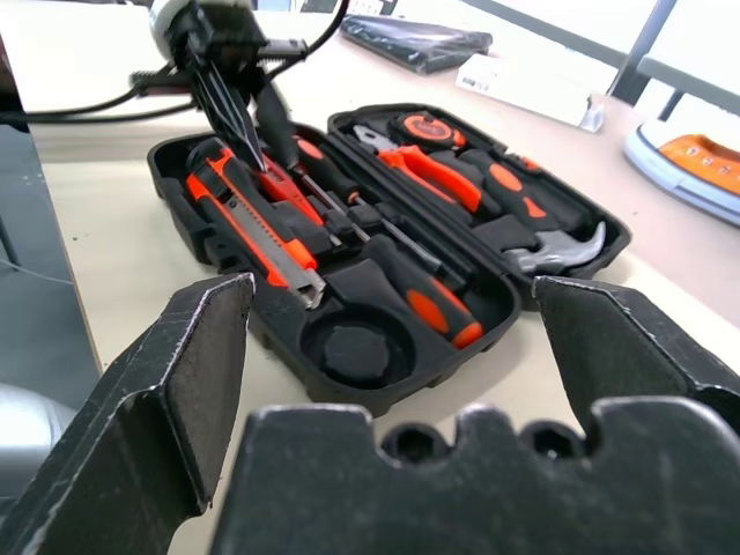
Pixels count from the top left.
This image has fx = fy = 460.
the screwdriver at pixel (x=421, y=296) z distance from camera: 257 mm
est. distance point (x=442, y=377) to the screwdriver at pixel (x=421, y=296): 50 mm
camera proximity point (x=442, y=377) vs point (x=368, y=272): Point (x=442, y=377)
